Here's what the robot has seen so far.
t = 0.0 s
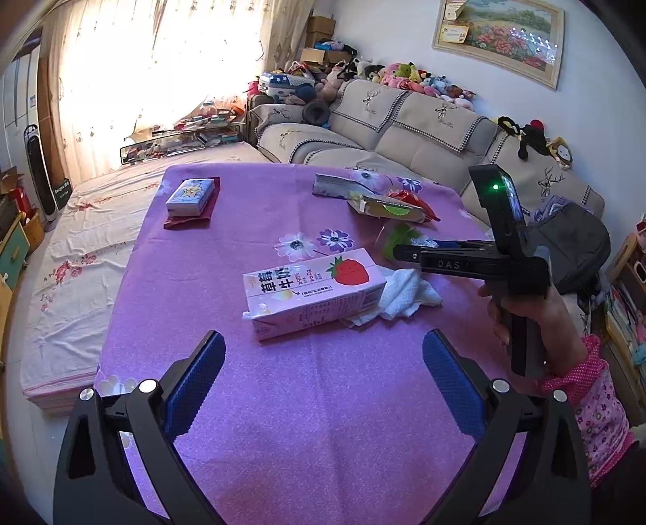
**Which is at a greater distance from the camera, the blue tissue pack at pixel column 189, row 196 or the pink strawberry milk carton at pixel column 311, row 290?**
blue tissue pack

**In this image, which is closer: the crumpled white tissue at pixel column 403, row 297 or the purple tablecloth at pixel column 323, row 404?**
purple tablecloth

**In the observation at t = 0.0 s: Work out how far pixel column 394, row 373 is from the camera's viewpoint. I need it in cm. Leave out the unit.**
20.5

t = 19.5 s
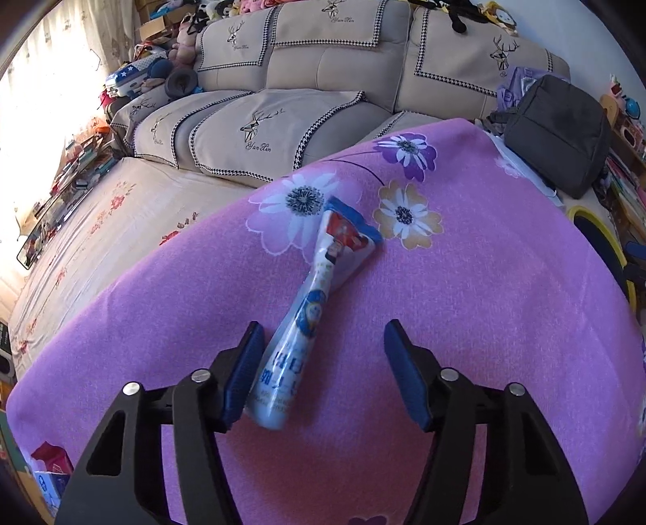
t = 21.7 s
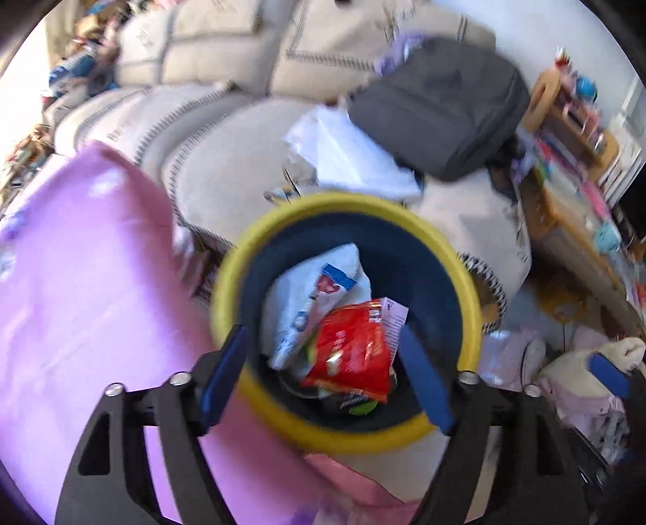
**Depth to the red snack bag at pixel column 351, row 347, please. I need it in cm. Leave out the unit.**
21.4

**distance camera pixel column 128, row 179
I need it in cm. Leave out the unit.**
17.7

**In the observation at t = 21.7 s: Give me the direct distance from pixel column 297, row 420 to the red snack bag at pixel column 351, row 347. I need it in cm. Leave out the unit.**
8.7

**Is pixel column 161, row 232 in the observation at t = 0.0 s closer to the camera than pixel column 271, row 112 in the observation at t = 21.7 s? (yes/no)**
Yes

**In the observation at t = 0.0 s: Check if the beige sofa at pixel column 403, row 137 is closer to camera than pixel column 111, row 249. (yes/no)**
No

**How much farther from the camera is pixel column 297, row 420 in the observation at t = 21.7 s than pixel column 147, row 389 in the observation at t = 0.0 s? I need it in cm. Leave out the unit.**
8.5

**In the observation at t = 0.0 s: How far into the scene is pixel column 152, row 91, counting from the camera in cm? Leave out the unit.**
154.8

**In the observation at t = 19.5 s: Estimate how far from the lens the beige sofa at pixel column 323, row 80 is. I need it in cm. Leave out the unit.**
94.5

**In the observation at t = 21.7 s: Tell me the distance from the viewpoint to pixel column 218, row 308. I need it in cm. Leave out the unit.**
17.2

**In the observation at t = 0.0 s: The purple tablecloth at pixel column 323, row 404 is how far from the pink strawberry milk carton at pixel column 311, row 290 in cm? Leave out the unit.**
9.5

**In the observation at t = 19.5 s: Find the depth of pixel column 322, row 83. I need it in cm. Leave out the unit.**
95.6

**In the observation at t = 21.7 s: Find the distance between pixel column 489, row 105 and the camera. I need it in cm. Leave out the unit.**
36.0

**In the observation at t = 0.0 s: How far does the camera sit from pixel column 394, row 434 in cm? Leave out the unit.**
16.2

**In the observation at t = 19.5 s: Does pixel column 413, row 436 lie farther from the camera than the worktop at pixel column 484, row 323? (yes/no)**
No

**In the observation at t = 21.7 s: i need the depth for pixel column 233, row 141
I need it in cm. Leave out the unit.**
56.2

